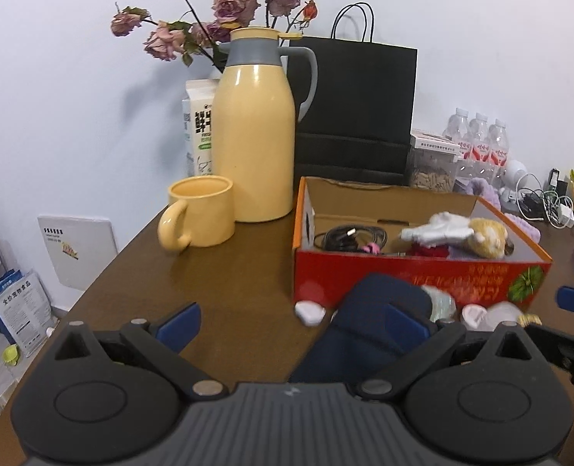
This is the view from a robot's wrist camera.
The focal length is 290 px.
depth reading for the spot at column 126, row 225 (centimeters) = 80.8
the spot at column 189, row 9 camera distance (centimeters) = 51.4
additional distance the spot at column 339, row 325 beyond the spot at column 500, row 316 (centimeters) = 5.5
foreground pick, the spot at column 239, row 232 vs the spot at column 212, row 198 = spot at column 212, row 198
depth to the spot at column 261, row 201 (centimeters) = 44.8
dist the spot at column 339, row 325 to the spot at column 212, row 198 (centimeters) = 23.8
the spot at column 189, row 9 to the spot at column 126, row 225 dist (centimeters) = 65.1
